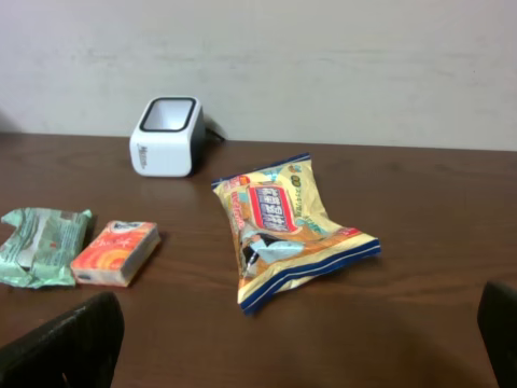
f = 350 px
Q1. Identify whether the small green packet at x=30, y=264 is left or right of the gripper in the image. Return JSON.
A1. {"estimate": "left"}

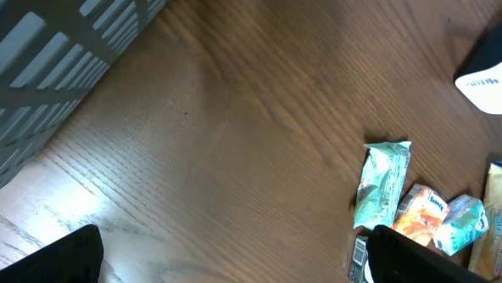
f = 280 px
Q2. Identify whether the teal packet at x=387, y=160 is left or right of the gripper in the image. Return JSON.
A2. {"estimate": "right"}

